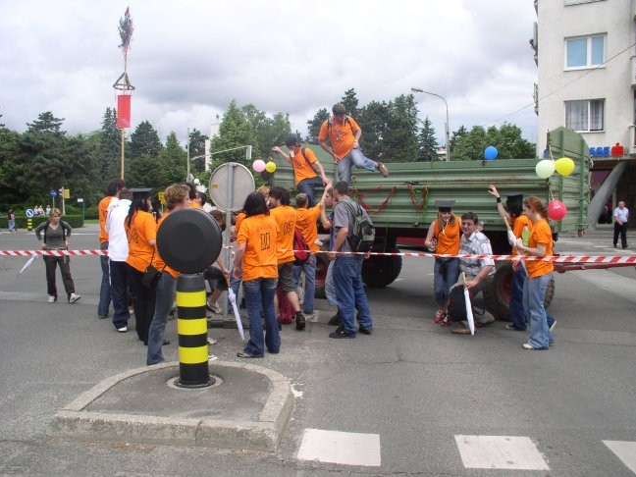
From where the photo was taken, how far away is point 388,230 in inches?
376

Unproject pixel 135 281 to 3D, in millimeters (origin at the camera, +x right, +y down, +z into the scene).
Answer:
(-1977, 463, 6539)

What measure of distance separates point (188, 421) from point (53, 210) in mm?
6953

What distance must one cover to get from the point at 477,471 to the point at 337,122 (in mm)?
6926

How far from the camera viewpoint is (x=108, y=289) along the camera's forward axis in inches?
336

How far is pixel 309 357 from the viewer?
248 inches

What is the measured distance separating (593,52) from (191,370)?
30516mm

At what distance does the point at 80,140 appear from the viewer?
61.8m

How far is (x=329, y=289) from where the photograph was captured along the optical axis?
337 inches

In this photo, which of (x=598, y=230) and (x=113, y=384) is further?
(x=598, y=230)

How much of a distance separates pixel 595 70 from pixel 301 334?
1085 inches

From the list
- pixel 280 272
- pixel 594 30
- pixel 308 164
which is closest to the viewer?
pixel 280 272

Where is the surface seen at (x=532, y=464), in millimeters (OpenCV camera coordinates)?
(1333, 1405, 3740)

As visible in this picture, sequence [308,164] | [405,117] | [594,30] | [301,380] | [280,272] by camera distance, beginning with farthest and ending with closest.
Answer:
1. [405,117]
2. [594,30]
3. [308,164]
4. [280,272]
5. [301,380]

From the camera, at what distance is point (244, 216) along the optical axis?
6.73m

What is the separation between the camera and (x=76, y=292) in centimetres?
1103

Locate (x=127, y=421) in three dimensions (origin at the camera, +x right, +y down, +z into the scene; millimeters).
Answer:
(-1272, 1220, 4012)

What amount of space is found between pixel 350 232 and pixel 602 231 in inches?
1073

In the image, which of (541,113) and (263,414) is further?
(541,113)

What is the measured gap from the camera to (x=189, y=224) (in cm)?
468

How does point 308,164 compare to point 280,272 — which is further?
point 308,164

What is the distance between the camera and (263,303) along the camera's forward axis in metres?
6.28

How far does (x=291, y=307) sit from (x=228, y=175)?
1.95 metres
